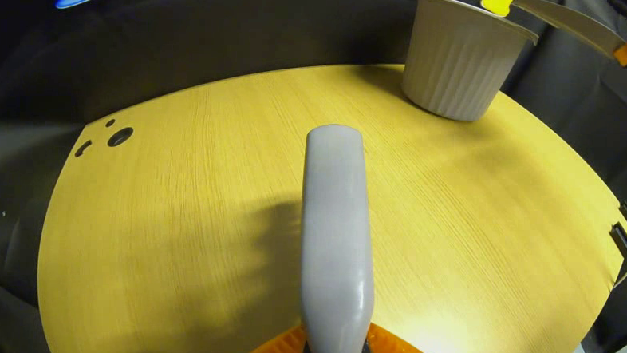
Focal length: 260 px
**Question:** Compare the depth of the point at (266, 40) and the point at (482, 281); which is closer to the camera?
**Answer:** The point at (482, 281), by the look of it.

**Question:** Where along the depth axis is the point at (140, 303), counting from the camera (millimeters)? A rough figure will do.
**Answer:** It's about 175mm away.

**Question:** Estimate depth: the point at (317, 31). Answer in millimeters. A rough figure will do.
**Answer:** It's about 445mm away.

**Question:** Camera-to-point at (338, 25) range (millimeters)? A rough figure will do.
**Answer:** The camera is 443mm from the point at (338, 25).

